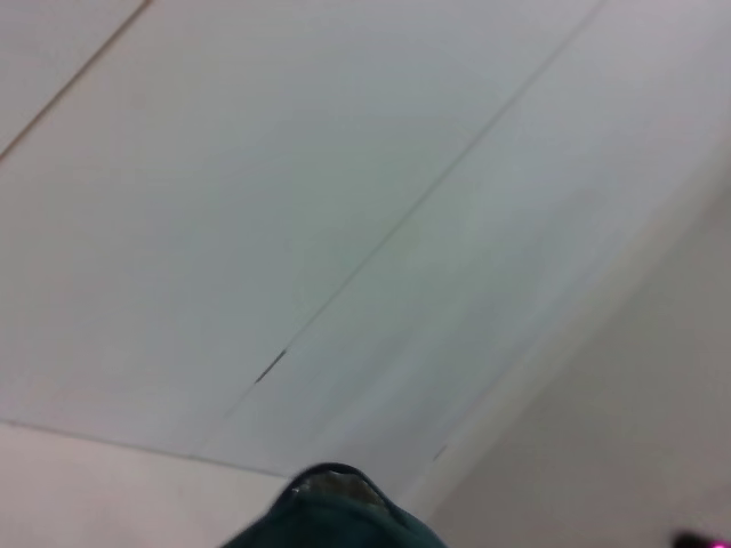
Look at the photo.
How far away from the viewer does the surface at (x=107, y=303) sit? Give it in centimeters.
I'd say 49.6 cm.
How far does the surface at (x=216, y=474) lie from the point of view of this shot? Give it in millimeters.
The depth is 746 mm.
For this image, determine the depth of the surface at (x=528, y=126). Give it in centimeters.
About 72.8 cm from the camera.
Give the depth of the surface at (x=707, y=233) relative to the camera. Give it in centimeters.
Somewhere near 149.1 cm.
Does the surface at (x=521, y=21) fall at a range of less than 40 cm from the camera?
no
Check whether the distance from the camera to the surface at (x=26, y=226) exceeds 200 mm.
yes
